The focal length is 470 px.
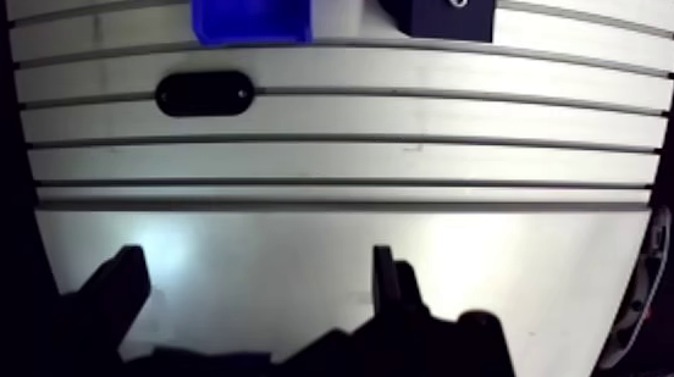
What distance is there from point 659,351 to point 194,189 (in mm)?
2539

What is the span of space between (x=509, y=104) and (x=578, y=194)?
15.4 cm

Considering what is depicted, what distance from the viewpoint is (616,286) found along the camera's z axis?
1.848ft

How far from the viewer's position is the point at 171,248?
523 mm

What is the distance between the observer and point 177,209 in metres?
0.506

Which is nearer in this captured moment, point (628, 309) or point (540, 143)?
point (540, 143)

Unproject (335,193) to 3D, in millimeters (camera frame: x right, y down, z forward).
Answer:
(-2, 5, 515)

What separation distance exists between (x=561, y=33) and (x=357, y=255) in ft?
1.117

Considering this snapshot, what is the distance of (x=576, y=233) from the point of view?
1.736 ft

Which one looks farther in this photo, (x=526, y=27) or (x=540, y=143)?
(x=540, y=143)

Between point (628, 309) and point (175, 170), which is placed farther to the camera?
point (628, 309)

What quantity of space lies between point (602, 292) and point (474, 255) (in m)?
0.219

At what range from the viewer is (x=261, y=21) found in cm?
42.7

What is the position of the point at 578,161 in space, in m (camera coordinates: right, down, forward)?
(0.286, -0.034, 0.503)

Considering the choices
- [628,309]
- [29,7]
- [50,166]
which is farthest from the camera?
[628,309]

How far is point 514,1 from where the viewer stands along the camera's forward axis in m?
0.432

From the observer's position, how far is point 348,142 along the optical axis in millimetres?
490

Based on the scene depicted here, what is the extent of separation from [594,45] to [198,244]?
0.504 metres

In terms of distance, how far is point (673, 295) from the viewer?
182.3 centimetres

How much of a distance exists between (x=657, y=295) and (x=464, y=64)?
6.715 feet

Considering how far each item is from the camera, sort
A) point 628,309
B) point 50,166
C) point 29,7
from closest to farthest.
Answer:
point 29,7, point 50,166, point 628,309

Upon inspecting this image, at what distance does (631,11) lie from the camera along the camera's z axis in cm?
42.8

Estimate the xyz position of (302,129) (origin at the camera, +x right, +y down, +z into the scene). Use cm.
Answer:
(-3.6, -6.1, 48.3)
